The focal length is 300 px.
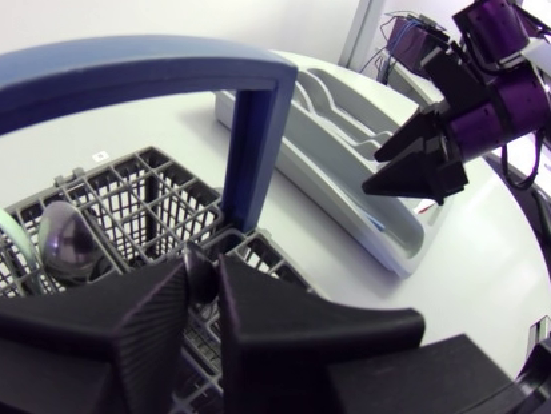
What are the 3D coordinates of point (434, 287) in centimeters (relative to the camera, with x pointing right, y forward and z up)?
(19.8, 32.7, -10.0)

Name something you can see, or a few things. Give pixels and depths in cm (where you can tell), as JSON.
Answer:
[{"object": "blue handle", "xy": [58, 86], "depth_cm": 3.3}, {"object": "spoon bowl", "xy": [66, 238]}, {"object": "metal cutlery handle", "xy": [198, 271], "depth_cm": 9.9}]

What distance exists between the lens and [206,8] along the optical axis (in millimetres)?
575

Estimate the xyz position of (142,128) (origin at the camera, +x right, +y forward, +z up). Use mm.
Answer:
(-175, 364, 104)

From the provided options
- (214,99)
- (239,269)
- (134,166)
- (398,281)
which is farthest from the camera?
(214,99)

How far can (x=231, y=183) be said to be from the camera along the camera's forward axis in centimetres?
12.9

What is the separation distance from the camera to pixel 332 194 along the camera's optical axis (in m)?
0.318

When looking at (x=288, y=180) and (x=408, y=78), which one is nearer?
(x=288, y=180)

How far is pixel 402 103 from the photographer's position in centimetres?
75.4

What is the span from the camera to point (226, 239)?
0.142m

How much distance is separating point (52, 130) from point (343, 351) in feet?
1.387

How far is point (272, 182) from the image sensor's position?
36.4cm

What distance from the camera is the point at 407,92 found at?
110.0 cm

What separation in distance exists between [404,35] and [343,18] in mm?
291

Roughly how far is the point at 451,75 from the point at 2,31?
598 mm

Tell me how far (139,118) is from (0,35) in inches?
11.73

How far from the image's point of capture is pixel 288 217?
0.335 m

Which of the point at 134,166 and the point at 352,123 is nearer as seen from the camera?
the point at 134,166
